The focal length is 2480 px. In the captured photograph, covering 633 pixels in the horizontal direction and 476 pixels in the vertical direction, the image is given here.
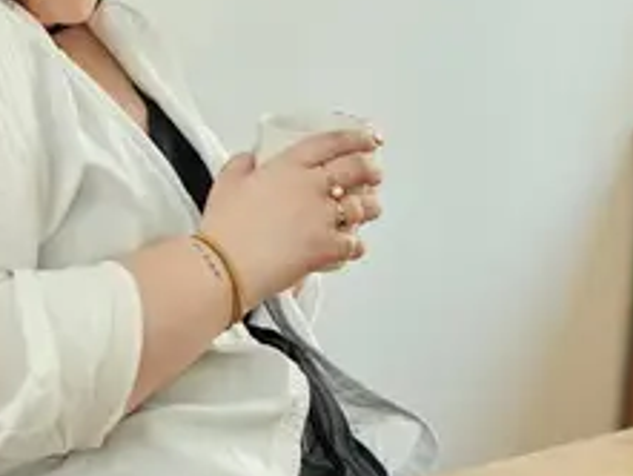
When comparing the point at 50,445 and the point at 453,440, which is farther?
the point at 453,440

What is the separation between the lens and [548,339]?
10.5 ft

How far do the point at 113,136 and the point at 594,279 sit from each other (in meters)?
1.42

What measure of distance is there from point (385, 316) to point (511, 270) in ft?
0.90

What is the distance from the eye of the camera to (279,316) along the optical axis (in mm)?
2171

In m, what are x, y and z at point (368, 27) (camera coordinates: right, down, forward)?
(0.06, -0.24, 2.77)

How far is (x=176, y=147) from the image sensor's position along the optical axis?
2155 mm

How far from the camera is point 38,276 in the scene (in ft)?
5.86

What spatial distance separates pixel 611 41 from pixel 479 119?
0.95 feet

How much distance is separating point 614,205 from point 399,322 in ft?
1.63

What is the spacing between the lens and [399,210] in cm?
286

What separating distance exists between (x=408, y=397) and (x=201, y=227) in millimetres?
1053

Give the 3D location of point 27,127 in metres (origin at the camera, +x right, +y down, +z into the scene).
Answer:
(-0.22, -0.08, 1.89)

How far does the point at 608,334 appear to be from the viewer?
3.33 m

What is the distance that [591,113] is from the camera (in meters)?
3.17

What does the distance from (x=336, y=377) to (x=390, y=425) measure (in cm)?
9

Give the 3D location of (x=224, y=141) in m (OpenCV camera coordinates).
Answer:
(-0.10, -0.10, 2.60)

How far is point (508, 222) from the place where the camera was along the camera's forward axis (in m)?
3.06

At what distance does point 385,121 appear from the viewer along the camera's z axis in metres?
2.82
